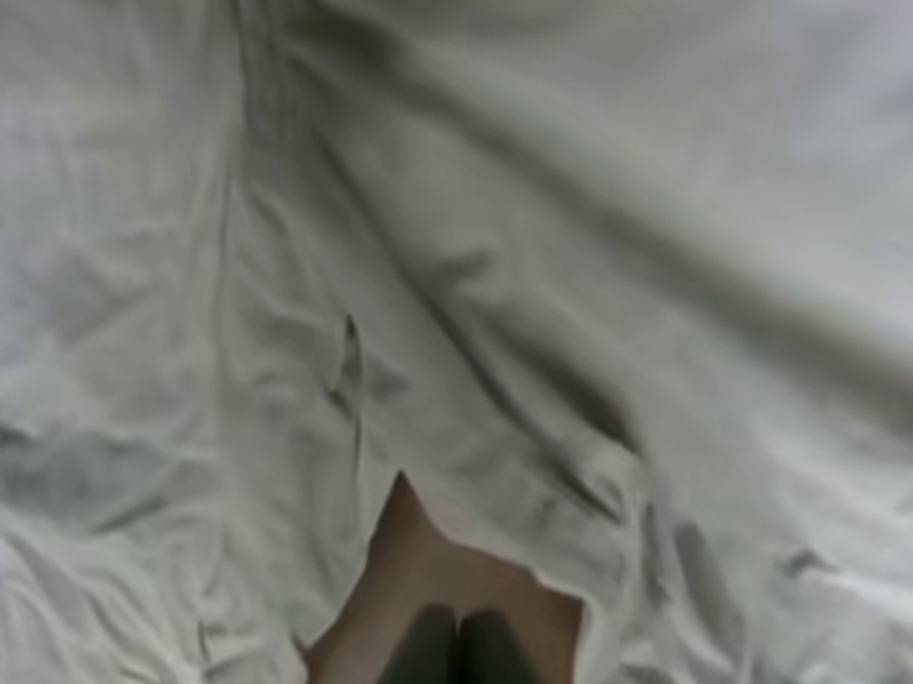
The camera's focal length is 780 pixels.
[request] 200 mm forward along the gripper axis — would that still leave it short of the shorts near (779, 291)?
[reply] No
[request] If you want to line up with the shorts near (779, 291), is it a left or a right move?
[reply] Right
